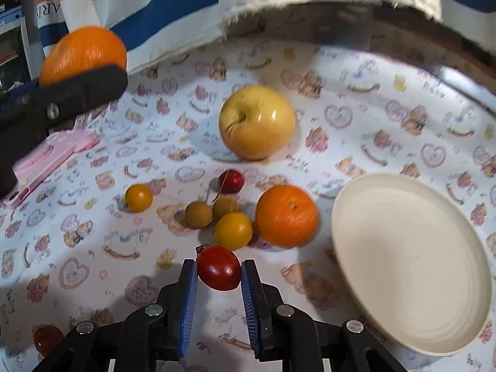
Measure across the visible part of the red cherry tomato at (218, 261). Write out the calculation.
True span ≈ 2.4 cm
Edge pixels: (218, 245), (218, 290)
Span in the image = 290 - 245 = 45 px
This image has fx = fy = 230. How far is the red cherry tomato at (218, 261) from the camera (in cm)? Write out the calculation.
Distance = focal length · true span / span in the image = 230 · 2.4 / 45 = 12.3 cm
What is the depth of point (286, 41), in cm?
21.7
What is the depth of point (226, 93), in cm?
30.7
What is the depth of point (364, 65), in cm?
17.7
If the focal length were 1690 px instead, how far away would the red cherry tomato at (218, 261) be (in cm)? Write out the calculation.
Distance = focal length · true span / span in the image = 1690 · 2.4 / 45 = 90.1 cm
